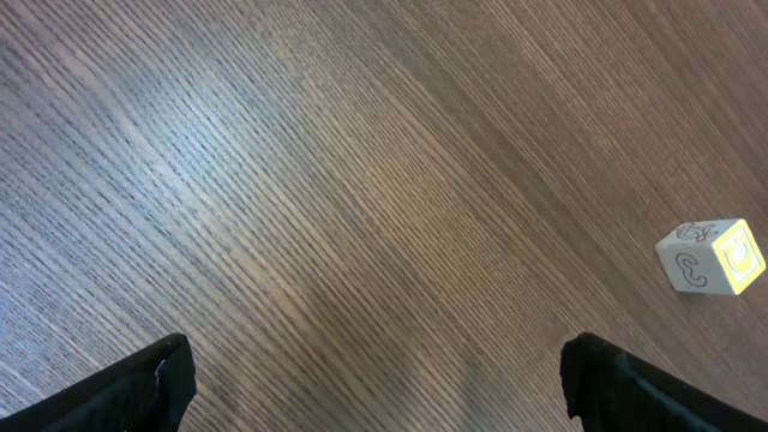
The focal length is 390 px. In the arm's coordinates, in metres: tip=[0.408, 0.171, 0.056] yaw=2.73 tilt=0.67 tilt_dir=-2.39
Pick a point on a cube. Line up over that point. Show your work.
Cube: pixel (711, 257)
Going straight down, the gripper lands at: (332, 321)
Gap right in the picture ≈ 0.187 m
Gap up in the picture ≈ 0.031 m
Picture right, in the arm's axes = (cos(yaw), sin(yaw)) = (cos(2.73), sin(2.73)) = (-0.916, 0.400)
Picture up, in the arm's axes = (-sin(yaw), cos(yaw)) = (-0.400, -0.916)
Move = gap right × picture right + gap up × picture up = 0.187 × (-0.916, 0.400) + 0.031 × (-0.400, -0.916) = (-0.184, 0.046) m
New position = tip + move = (0.408, 0.171) + (-0.184, 0.046) = (0.224, 0.217) m
Length of the move = √((-0.184)² + 0.046²) = 0.190 m
Already lined up (within 0.02 m)? 0.190 ≥ 0.02, so no
